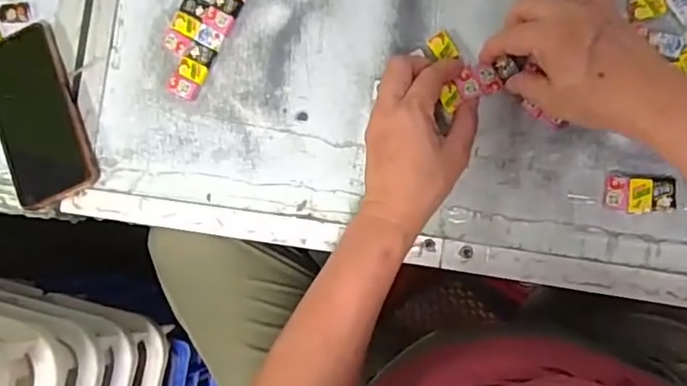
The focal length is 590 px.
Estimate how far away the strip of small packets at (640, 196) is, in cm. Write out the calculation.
Edge pixels: (603, 192), (676, 197)
Actual size ≈ 5.8 cm
Size in the image = √((676 - 603)² + (197 - 192)²) = 73 px
Depth = focal length · actual size / size in the image = 590 · 5.8 / 73 = 46.9 cm
